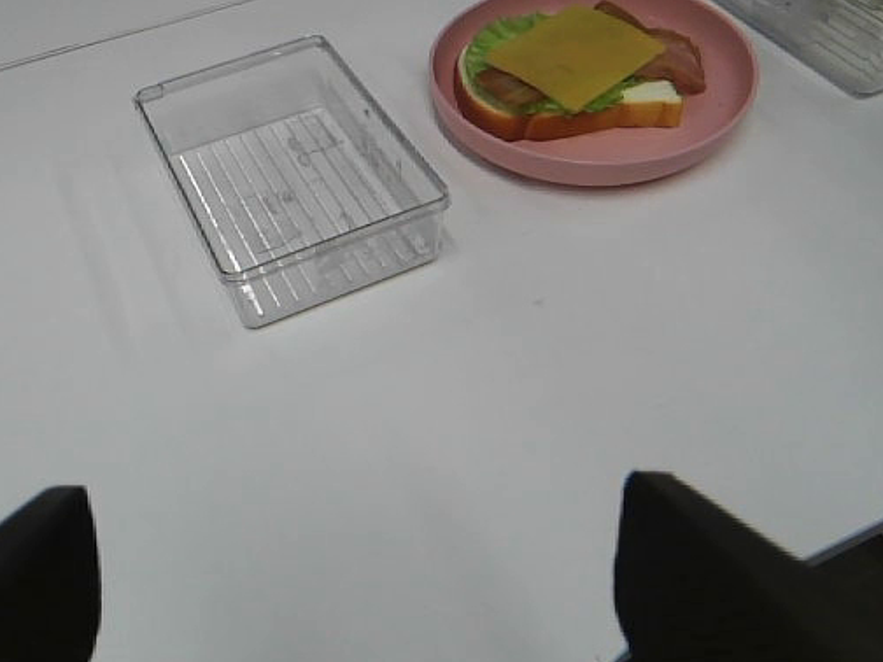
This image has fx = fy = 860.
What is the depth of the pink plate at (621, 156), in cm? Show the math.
True size ≈ 20.4 cm
Edges: (431, 81), (757, 81)
Size in the image = 757 − 431 = 326 px
Depth = focal length × true size ÷ size in the image = 860 × 20.4 ÷ 326 = 53.8 cm
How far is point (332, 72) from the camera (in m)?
0.569
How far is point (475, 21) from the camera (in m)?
0.626
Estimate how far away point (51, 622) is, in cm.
10.3
